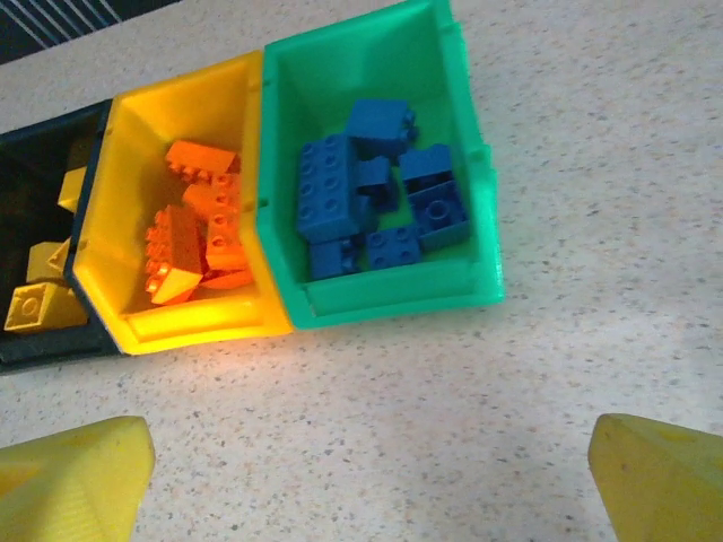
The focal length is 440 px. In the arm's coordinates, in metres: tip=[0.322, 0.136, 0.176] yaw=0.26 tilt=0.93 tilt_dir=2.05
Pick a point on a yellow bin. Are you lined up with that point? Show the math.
Yellow bin: at (209, 106)
Spot straight below the gripper: (458, 464)
Offset right in the picture ~ -0.144 m
Offset up in the picture ~ 0.234 m
Picture right, in the arm's axes = (cos(yaw), sin(yaw)) = (cos(0.26), sin(0.26)) = (0.966, 0.257)
Picture up, in the arm's axes = (-sin(yaw), cos(yaw)) = (-0.257, 0.966)
Move = offset right * picture right + offset up * picture up = -0.144 * (0.966, 0.257) + 0.234 * (-0.257, 0.966) = (-0.199, 0.189) m
Target = tip + move = (0.322, 0.136) + (-0.199, 0.189) = (0.123, 0.325) m
Distance to move = sqrt((-0.199)**2 + 0.189**2) = 0.274 m
Lined up (within 0.02 m)? 0.274 >= 0.02, so no
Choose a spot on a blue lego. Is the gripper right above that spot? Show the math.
Blue lego: at (392, 247)
Spot straight below the gripper: (458, 464)
Offset right in the picture ~ -0.024 m
Offset up in the picture ~ 0.120 m
Picture right, in the arm's axes = (cos(yaw), sin(yaw)) = (cos(0.26), sin(0.26)) = (0.966, 0.257)
Picture up, in the arm's axes = (-sin(yaw), cos(yaw)) = (-0.257, 0.966)
Move = offset right * picture right + offset up * picture up = -0.024 * (0.966, 0.257) + 0.120 * (-0.257, 0.966) = (-0.054, 0.110) m
Target = tip + move = (0.322, 0.136) + (-0.054, 0.110) = (0.268, 0.246) m
Distance to move = sqrt((-0.054)**2 + 0.110**2) = 0.123 m
Lined up (within 0.02 m)? 0.123 >= 0.02, so no
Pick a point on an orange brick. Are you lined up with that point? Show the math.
Orange brick: at (174, 270)
Spot straight below the gripper: (458, 464)
Offset right in the picture ~ -0.149 m
Offset up in the picture ~ 0.107 m
Picture right, in the arm's axes = (cos(yaw), sin(yaw)) = (cos(0.26), sin(0.26)) = (0.966, 0.257)
Picture up, in the arm's axes = (-sin(yaw), cos(yaw)) = (-0.257, 0.966)
Move = offset right * picture right + offset up * picture up = -0.149 * (0.966, 0.257) + 0.107 * (-0.257, 0.966) = (-0.171, 0.065) m
Target = tip + move = (0.322, 0.136) + (-0.171, 0.065) = (0.151, 0.201) m
Distance to move = sqrt((-0.171)**2 + 0.065**2) = 0.183 m
Lined up (within 0.02 m)? 0.183 >= 0.02, so no
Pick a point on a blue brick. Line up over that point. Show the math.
Blue brick: at (437, 208)
Spot straight below the gripper: (458, 464)
Offset right in the picture ~ 0.005 m, after correcting for the viewing angle (in raw pixels, the point is left of the landing spot)
Offset up in the picture ~ 0.142 m
Picture right, in the arm's axes = (cos(yaw), sin(yaw)) = (cos(0.26), sin(0.26)) = (0.966, 0.257)
Picture up, in the arm's axes = (-sin(yaw), cos(yaw)) = (-0.257, 0.966)
Move = offset right * picture right + offset up * picture up = 0.005 * (0.966, 0.257) + 0.142 * (-0.257, 0.966) = (-0.032, 0.138) m
Target = tip + move = (0.322, 0.136) + (-0.032, 0.138) = (0.290, 0.274) m
Distance to move = sqrt((-0.032)**2 + 0.138**2) = 0.142 m
Lined up to begin with (within 0.02 m)? 0.142 >= 0.02, so no
